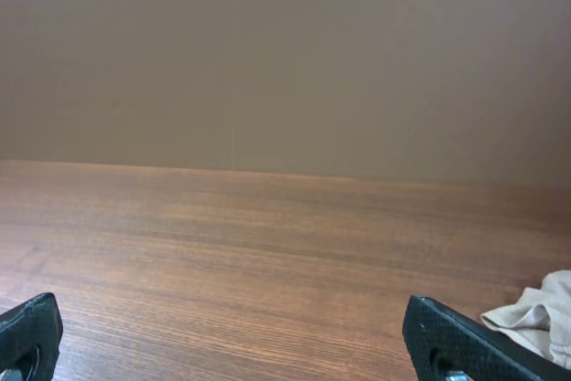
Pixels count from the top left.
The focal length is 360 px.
the garment at x=549, y=321 left/right of gripper = right
fingers to the garment at x=549, y=321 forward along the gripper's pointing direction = 0.143m
